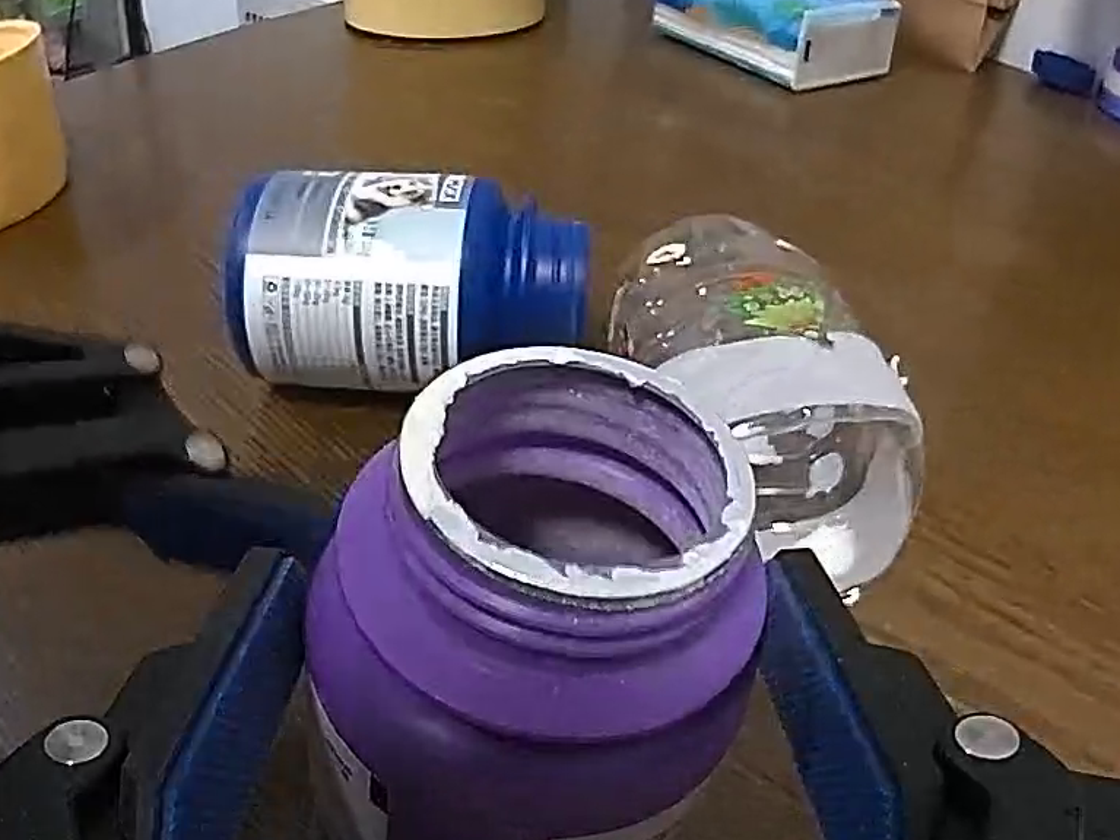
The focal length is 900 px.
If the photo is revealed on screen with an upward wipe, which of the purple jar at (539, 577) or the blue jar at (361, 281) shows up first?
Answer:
the purple jar
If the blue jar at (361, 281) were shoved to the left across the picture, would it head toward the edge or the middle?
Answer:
the edge
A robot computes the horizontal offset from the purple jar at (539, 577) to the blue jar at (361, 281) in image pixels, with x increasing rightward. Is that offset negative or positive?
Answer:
negative
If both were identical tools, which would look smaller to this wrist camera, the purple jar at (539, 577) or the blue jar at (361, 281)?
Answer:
the blue jar
